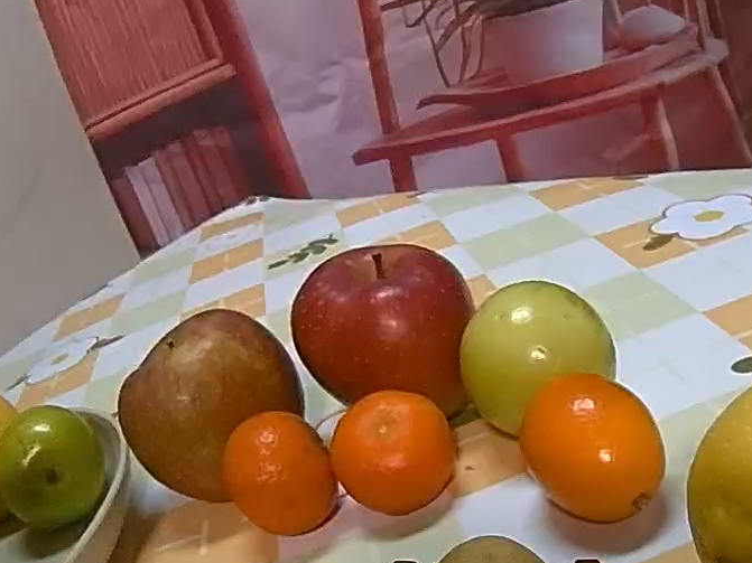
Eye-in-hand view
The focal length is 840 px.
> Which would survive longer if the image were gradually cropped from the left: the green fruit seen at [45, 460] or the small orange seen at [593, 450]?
the small orange
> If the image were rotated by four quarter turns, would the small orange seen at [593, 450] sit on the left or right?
right
